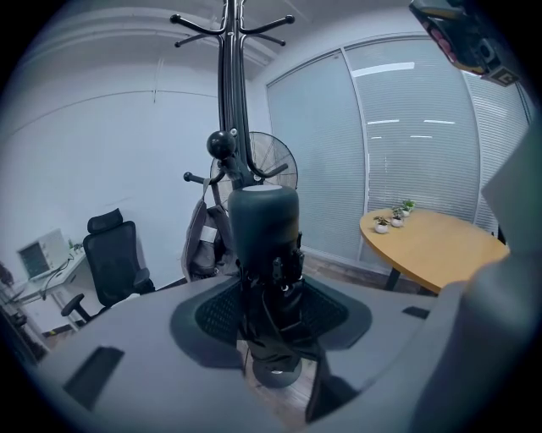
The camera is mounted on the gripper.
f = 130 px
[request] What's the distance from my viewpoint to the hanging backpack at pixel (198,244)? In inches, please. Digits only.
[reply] 9.6
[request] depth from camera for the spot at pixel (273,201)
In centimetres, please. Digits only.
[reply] 7.7
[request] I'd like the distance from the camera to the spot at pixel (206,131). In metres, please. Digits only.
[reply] 1.204
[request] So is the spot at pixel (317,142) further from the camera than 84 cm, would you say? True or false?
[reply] true
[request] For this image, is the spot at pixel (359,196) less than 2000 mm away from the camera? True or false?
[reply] true
